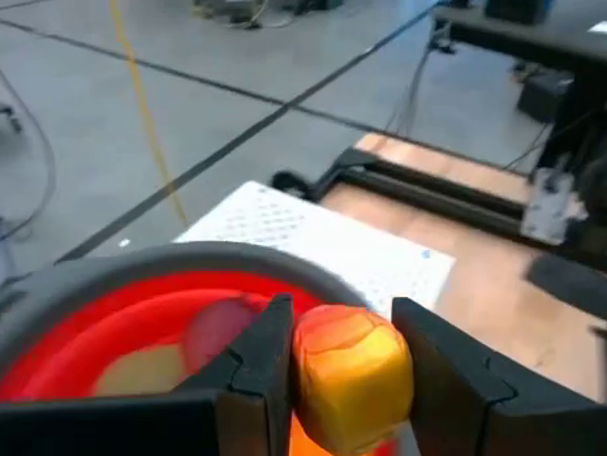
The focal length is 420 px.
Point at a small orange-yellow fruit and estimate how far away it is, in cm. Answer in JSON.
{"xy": [353, 369], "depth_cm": 8.4}
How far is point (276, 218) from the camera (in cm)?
39.6
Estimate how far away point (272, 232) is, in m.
0.382
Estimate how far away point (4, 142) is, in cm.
234.7
